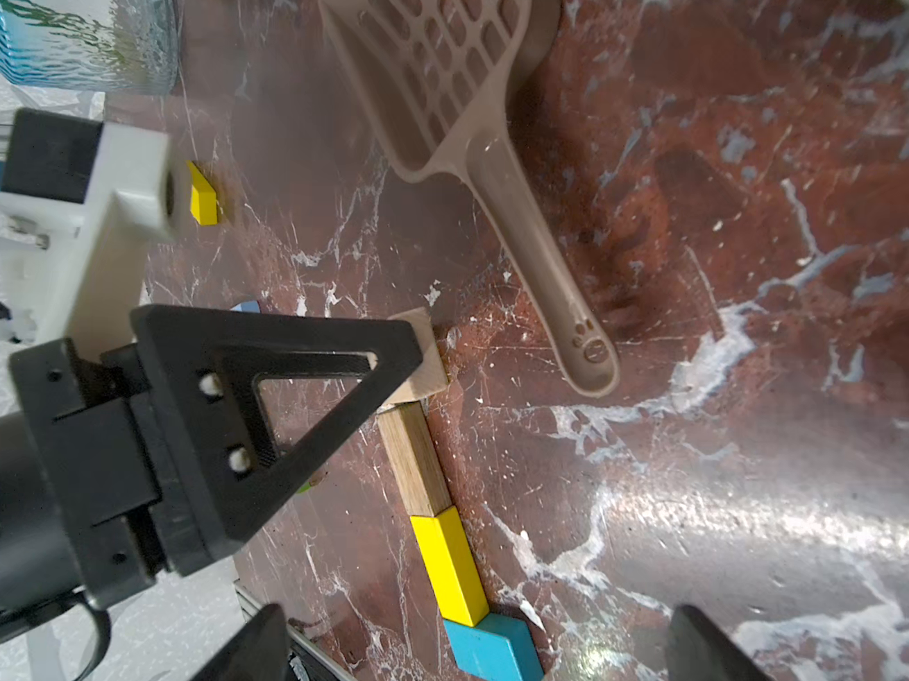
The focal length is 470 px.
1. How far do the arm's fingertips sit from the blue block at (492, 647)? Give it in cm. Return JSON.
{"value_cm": 18.1}
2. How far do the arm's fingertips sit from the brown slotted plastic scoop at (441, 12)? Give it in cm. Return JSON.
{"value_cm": 20.3}
